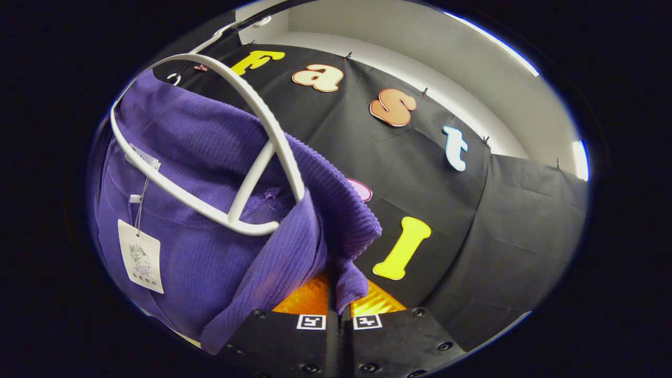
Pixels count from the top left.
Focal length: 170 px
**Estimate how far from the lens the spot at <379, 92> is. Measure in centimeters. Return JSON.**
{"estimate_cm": 62.8}

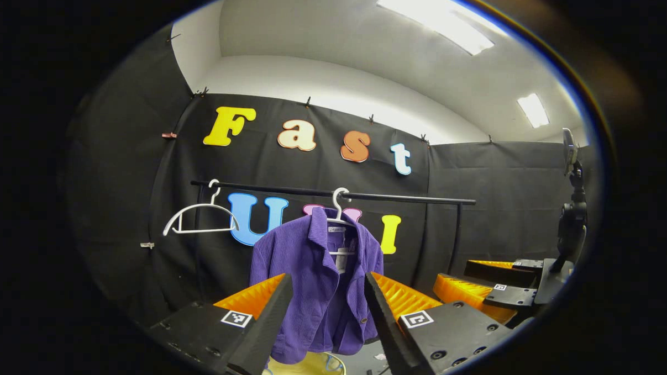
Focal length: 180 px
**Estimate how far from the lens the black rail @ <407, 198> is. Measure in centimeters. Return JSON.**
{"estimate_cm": 42.5}

